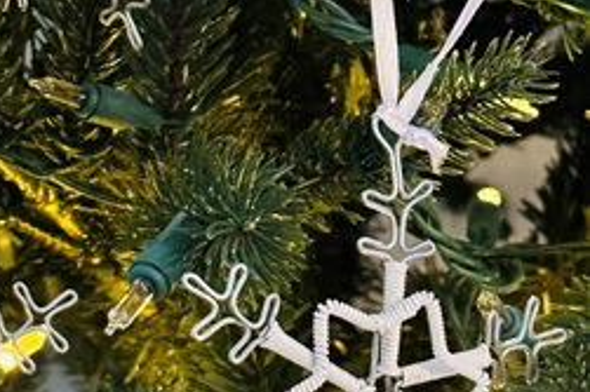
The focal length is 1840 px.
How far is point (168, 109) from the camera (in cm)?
44.0
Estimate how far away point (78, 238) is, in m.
0.51
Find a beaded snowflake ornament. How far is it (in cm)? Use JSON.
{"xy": [381, 325], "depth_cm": 38.7}
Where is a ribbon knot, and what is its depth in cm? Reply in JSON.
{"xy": [414, 134], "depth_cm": 38.4}
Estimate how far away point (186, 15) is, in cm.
42.8
